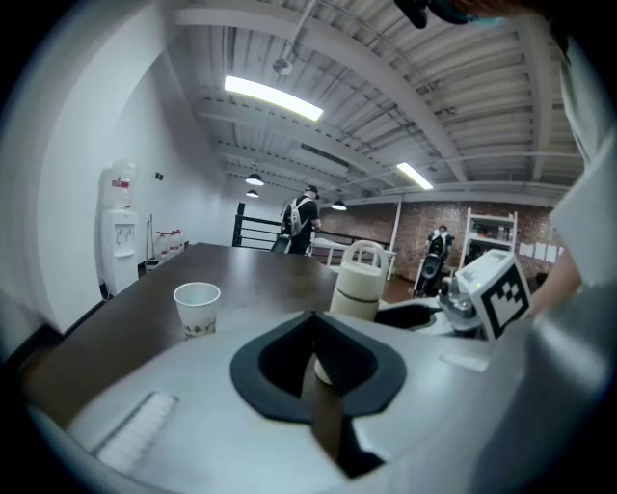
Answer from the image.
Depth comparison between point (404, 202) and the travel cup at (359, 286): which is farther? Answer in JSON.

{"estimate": "point (404, 202)"}

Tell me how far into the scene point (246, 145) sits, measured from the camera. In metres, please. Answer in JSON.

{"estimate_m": 3.31}

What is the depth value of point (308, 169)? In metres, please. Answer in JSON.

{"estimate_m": 4.22}

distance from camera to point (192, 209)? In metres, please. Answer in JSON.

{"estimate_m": 2.81}

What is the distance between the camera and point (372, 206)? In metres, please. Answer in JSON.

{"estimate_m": 4.75}

